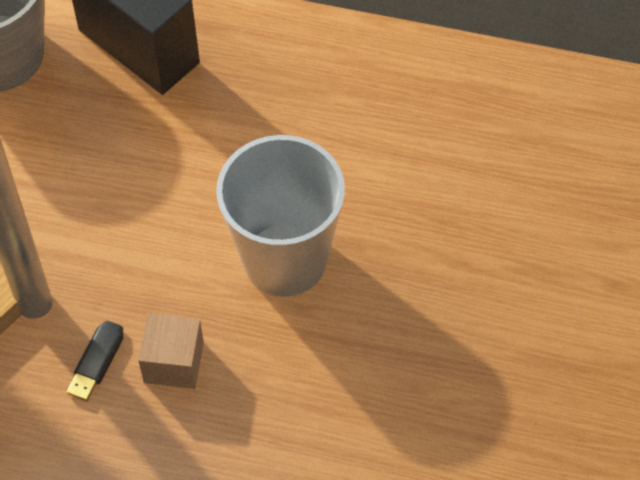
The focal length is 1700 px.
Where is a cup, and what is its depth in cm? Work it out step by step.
Position in the image: (281, 207)
Opposite edges: (231, 235), (344, 189)
Apparent size = √((344 − 231)² + (235 − 189)²) = 122 px
Physical size ≈ 6.5 cm
Distance from the camera = focal length × physical size ÷ apparent size = 1700 × 6.5 ÷ 122 = 90.6 cm
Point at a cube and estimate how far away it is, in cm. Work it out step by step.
Position in the image: (171, 350)
Opposite edges: (167, 385), (174, 316)
Apparent size = √((174 − 167)² + (385 − 316)²) = 69 px
Physical size ≈ 4.0 cm
Distance from the camera = focal length × physical size ÷ apparent size = 1700 × 4.0 ÷ 69 = 98.6 cm
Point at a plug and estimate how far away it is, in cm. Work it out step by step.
Position in the image: (96, 360)
Opposite edges: (76, 397), (115, 323)
Apparent size = √((115 − 76)² + (397 − 323)²) = 84 px
Physical size ≈ 4.8 cm
Distance from the camera = focal length × physical size ÷ apparent size = 1700 × 4.8 ÷ 84 = 97.1 cm
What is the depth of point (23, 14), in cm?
98.0
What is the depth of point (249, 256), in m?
0.930
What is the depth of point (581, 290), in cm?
97.2
